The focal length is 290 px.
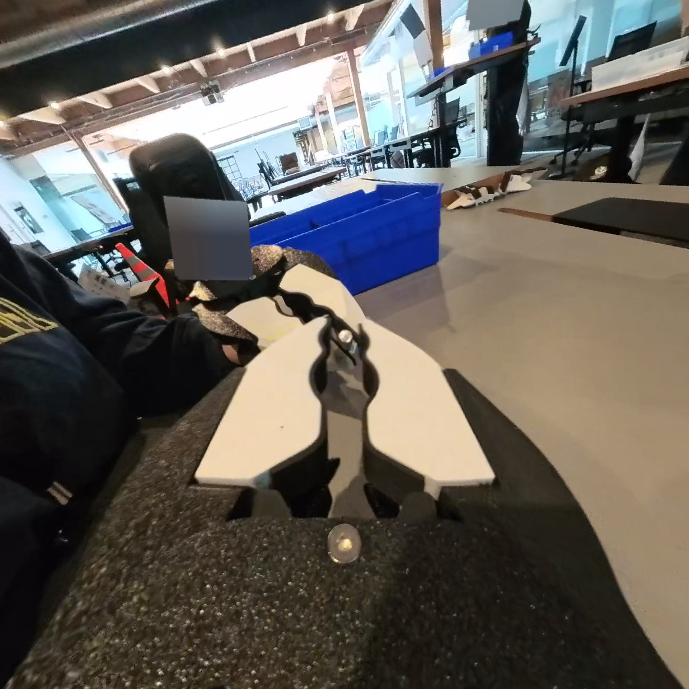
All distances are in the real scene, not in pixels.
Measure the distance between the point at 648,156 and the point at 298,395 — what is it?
174.12 inches

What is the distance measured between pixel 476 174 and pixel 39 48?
5.251 m

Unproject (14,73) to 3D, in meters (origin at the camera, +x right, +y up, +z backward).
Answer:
(-3.853, 3.162, -3.372)

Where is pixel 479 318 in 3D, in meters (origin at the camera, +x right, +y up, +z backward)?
(0.134, 0.026, -0.288)

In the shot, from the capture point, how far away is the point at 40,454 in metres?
0.187

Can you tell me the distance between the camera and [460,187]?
0.658m

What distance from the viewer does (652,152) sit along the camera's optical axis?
2908mm

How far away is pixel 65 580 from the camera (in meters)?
0.179

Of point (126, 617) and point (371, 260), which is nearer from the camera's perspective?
point (126, 617)

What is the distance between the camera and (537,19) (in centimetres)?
390.5

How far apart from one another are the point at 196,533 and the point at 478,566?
49mm

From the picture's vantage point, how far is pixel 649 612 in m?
0.109

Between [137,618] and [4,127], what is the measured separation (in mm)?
8533

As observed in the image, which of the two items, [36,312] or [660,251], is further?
[660,251]

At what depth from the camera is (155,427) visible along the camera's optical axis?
11.33 inches

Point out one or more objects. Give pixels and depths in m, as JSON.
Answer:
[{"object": "bolt", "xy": [345, 338], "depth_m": 0.147}, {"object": "black mat", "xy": [626, 216], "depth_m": 0.384}]

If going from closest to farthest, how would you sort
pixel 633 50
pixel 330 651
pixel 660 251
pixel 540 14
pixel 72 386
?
pixel 330 651
pixel 72 386
pixel 660 251
pixel 633 50
pixel 540 14

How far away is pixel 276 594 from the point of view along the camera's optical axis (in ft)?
0.141
